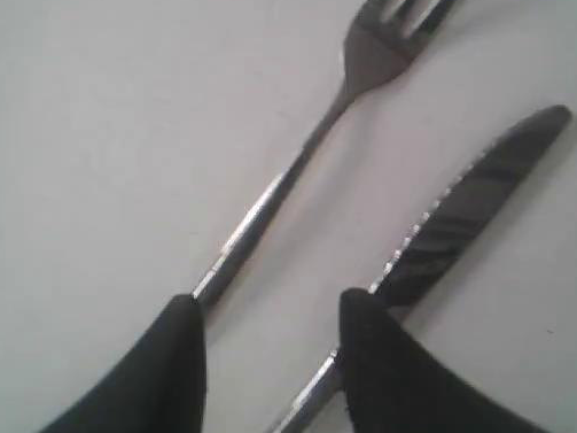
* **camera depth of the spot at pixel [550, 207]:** 19.7 cm
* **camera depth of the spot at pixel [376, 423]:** 9.3 cm
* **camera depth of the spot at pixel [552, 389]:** 19.5 cm
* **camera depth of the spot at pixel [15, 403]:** 20.5 cm
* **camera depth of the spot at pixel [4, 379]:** 20.5 cm
